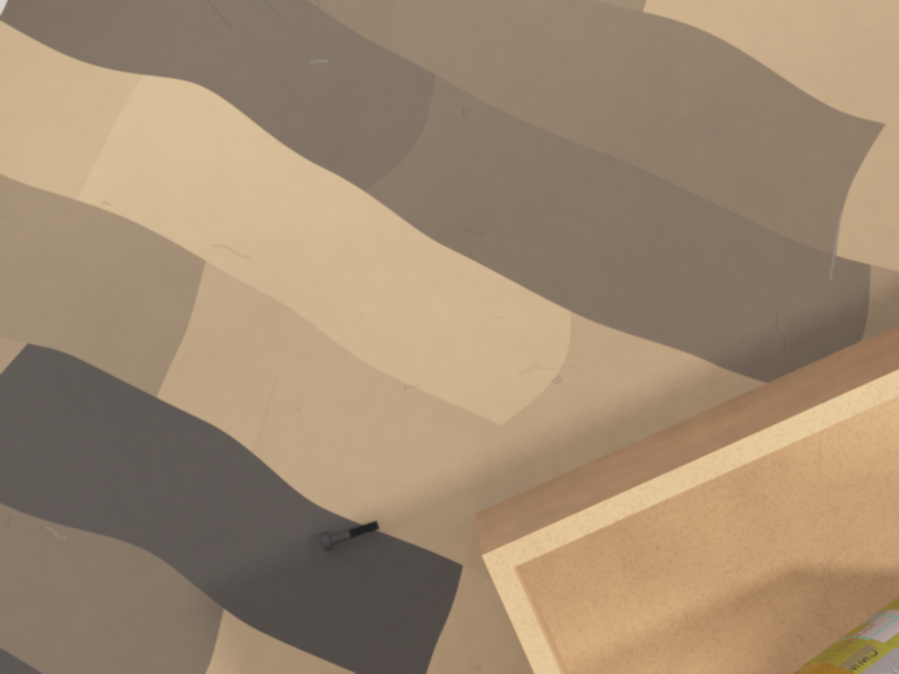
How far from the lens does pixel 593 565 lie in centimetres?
63.6

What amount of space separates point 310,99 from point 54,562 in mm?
202

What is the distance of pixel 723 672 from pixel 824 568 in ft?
0.18

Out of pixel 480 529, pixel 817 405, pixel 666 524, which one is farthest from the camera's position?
pixel 666 524

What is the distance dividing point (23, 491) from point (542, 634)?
229 mm

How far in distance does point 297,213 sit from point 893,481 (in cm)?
24.9

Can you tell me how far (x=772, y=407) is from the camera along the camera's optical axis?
560 millimetres

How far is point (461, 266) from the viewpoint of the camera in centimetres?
63.8

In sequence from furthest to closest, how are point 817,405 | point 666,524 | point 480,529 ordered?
point 666,524, point 480,529, point 817,405

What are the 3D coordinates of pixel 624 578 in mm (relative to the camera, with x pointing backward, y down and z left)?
(-636, 92, -67)

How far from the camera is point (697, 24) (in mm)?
638

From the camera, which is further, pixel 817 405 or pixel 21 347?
pixel 21 347

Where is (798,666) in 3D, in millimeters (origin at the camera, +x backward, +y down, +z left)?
(-636, 126, -133)

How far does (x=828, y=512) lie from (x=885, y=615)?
96 mm

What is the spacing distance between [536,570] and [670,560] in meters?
0.05

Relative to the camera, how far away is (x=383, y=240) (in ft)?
2.09

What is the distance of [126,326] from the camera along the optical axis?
638 mm

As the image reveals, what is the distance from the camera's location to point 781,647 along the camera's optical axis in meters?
0.64

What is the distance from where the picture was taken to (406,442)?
2.095ft

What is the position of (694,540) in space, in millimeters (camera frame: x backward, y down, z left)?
(-636, 78, -93)

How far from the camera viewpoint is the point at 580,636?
63.6 cm

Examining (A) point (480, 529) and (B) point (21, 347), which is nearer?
(A) point (480, 529)
